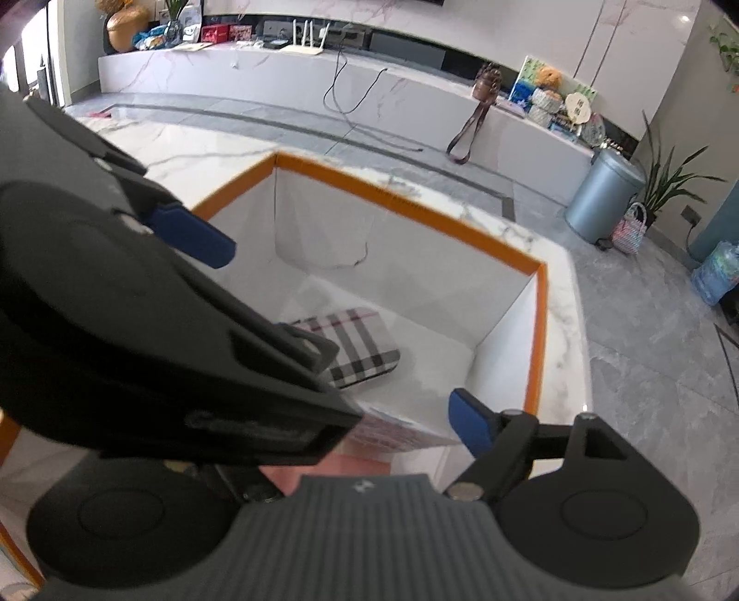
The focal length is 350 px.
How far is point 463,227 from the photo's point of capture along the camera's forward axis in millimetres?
216

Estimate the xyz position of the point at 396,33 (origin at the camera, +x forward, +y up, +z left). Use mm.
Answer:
(1295, 1362, -156)

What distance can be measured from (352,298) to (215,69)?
1.844 metres

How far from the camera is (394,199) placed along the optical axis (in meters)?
0.222

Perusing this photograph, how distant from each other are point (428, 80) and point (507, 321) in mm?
1502

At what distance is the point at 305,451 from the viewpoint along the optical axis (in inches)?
2.78

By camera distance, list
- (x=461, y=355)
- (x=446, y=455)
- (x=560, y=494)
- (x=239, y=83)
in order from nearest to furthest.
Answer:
(x=560, y=494)
(x=446, y=455)
(x=461, y=355)
(x=239, y=83)

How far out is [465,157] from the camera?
4.642ft

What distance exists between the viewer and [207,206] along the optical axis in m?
0.187

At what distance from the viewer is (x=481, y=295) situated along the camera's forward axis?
248mm

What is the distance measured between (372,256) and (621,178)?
135.2 centimetres

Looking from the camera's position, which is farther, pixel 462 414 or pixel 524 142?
pixel 524 142

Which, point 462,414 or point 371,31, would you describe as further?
point 371,31

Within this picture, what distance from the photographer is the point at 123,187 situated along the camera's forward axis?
3.53 inches

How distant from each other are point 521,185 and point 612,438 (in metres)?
1.635

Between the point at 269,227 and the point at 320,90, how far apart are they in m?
1.474

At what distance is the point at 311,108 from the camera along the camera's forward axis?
146.3cm

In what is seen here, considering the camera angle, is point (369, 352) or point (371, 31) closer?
point (369, 352)

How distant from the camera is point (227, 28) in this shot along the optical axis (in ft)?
4.506

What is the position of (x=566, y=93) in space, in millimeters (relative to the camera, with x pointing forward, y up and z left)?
(1181, 1025, -951)

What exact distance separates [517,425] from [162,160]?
1.696ft

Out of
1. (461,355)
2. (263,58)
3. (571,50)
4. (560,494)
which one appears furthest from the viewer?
(263,58)

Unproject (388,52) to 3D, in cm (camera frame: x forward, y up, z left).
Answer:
(138.5, 130.0, -12.0)
